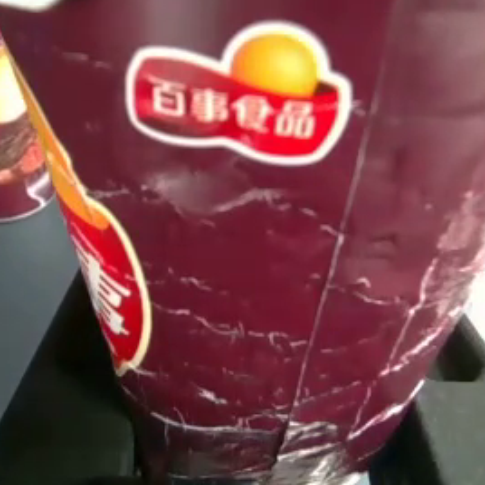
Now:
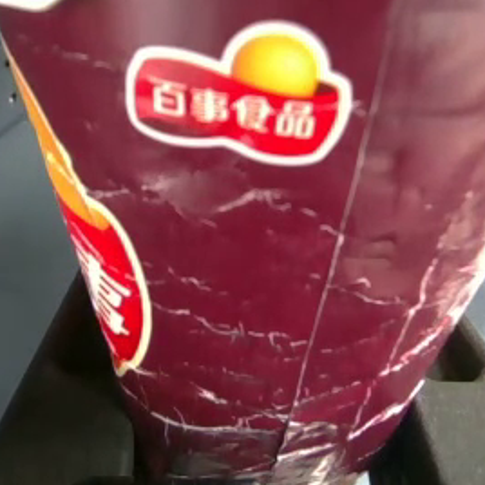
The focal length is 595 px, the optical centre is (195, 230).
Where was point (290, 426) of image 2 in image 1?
on the gripper
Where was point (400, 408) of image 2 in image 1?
on the gripper
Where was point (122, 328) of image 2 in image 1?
on the gripper
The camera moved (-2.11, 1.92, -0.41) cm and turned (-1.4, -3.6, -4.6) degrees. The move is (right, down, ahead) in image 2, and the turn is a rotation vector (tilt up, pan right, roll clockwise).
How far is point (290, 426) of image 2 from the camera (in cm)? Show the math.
Match in image 1: it moves with the camera, so can't triangulate
Estimated depth ~ 6.9 cm
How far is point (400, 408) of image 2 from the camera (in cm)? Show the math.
Match in image 1: it moves with the camera, so can't triangulate
Estimated depth ~ 7.2 cm
